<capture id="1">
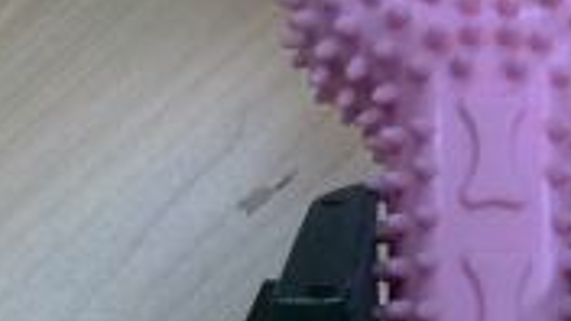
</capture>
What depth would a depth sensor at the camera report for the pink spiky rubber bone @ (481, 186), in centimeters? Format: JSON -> {"estimate_cm": 9.0}
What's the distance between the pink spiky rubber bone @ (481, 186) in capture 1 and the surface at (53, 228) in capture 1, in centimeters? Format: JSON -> {"estimate_cm": 15.1}
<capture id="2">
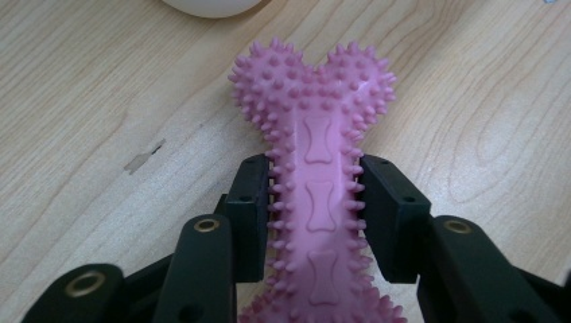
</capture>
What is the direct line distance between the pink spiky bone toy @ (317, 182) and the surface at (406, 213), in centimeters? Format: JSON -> {"estimate_cm": 2.6}
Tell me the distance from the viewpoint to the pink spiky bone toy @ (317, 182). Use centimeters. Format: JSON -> {"estimate_cm": 8.7}
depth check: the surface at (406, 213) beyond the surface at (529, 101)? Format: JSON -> {"estimate": false}
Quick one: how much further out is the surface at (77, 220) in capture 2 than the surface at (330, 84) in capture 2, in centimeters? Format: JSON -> {"estimate_cm": 2.5}
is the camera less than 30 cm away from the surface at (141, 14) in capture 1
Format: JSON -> {"estimate": true}
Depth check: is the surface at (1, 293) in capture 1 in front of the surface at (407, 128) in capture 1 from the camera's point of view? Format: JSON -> {"estimate": false}
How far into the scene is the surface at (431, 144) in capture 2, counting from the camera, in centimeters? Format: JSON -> {"estimate_cm": 12.4}
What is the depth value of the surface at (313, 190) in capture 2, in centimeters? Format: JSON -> {"estimate_cm": 8.6}
